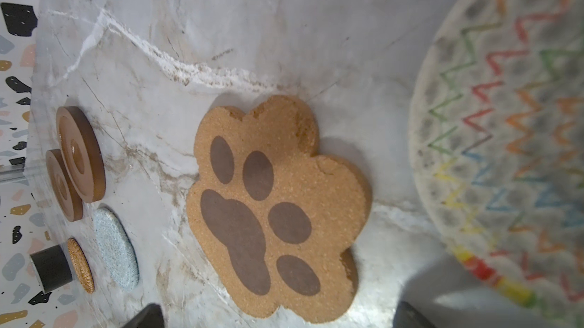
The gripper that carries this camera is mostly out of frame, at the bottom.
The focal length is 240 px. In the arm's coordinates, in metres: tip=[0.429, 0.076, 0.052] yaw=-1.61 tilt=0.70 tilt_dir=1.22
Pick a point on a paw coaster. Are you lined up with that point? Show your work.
Paw coaster: at (279, 203)
Where the gripper would land if lowered straight down: (310, 279)
Error right in the picture ≈ -0.018 m
Error up in the picture ≈ 0.032 m
Picture right, in the arm's axes = (cos(yaw), sin(yaw)) = (cos(-1.61), sin(-1.61)) = (-0.039, -0.999)
Picture up, in the arm's axes = (-sin(yaw), cos(yaw)) = (0.999, -0.039)
Move = error right × picture right + error up × picture up = -0.018 × (-0.039, -0.999) + 0.032 × (0.999, -0.039) = (0.033, 0.017) m
Target = tip + move = (0.429, 0.076) + (0.033, 0.017) = (0.462, 0.093) m
Distance to move = √(0.033² + 0.017²) = 0.037 m
Lined up (within 0.02 m)? 0.037 ≥ 0.02, so no
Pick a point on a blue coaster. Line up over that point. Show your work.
Blue coaster: at (117, 251)
Where the gripper would land if lowered straight down: (310, 279)
Error right in the picture ≈ -0.259 m
Error up in the picture ≈ -0.080 m (as if seen from straight overhead; perspective puts the point's pixel above the landing spot)
Picture right, in the arm's axes = (cos(yaw), sin(yaw)) = (cos(-1.61), sin(-1.61)) = (-0.039, -0.999)
Picture up, in the arm's axes = (-sin(yaw), cos(yaw)) = (0.999, -0.039)
Move = error right × picture right + error up × picture up = -0.259 × (-0.039, -0.999) + (-0.080) × (0.999, -0.039) = (-0.070, 0.262) m
Target = tip + move = (0.429, 0.076) + (-0.070, 0.262) = (0.359, 0.338) m
Distance to move = √((-0.070)² + 0.262²) = 0.271 m
Lined up before the move (within 0.02 m)? 0.271 ≥ 0.02, so no
